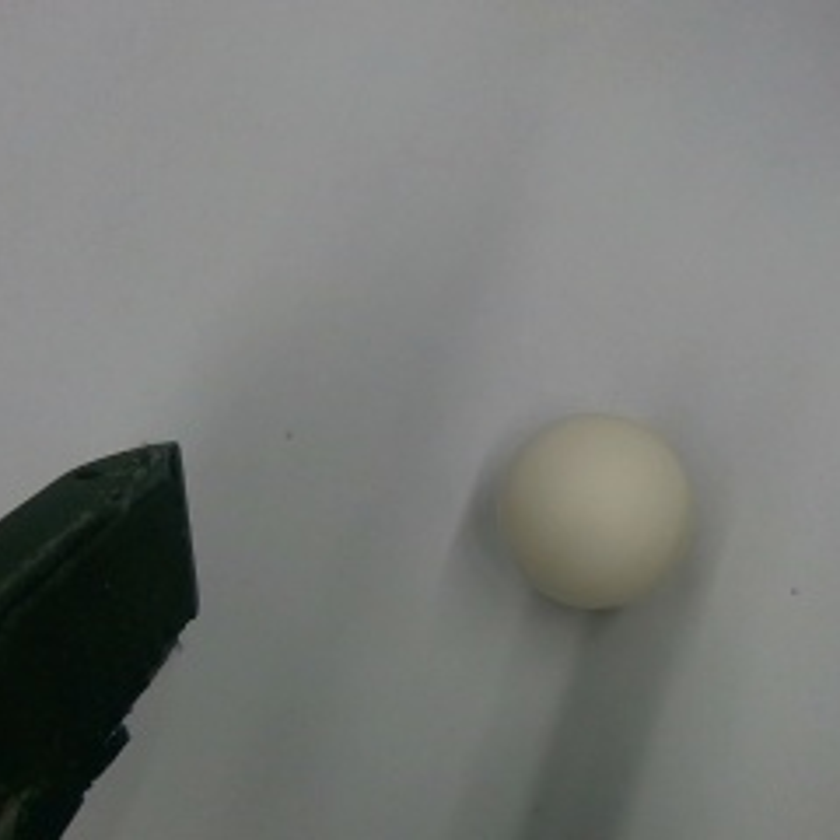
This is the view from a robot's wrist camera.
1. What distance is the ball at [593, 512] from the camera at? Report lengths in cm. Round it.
15
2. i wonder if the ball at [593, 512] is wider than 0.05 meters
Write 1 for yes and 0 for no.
0
